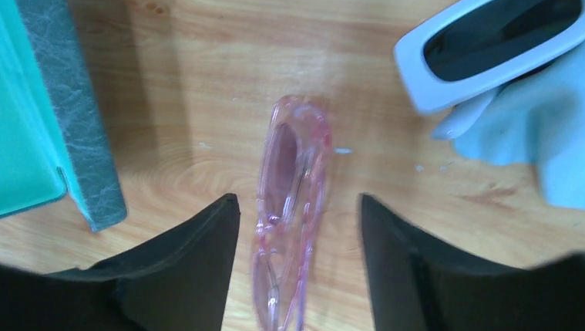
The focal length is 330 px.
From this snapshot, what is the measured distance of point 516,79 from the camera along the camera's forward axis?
113mm

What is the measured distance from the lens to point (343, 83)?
0.157 m

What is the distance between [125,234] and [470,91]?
0.764 feet

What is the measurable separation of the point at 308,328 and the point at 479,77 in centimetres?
18.0

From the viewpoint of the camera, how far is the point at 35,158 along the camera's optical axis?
7.48 inches

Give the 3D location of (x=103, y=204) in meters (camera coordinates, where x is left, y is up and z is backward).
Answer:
(0.089, -0.018, -0.157)

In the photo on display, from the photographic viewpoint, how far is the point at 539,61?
9.9cm

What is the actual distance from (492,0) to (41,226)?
32.8 centimetres

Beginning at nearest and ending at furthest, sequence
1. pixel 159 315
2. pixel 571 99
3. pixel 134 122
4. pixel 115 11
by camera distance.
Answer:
1. pixel 159 315
2. pixel 571 99
3. pixel 115 11
4. pixel 134 122

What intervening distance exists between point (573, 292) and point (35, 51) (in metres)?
0.173

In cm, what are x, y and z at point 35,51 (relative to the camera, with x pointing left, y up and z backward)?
(10.0, 4.4, -12.9)

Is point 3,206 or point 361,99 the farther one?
point 3,206

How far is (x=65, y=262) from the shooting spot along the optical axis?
0.886ft

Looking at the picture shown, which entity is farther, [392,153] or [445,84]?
[392,153]

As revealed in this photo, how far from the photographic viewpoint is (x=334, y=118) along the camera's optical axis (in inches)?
6.47

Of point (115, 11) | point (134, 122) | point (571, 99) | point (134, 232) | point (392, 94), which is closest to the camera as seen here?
point (571, 99)

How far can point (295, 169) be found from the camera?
177mm

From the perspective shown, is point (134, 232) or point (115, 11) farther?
point (134, 232)

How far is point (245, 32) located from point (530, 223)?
0.542 feet

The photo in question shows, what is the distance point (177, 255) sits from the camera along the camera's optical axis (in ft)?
0.316

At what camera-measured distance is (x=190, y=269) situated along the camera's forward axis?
10.7 centimetres

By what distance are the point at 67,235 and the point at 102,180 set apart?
0.143m

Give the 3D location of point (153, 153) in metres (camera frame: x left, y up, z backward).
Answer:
(0.086, 0.008, -0.206)
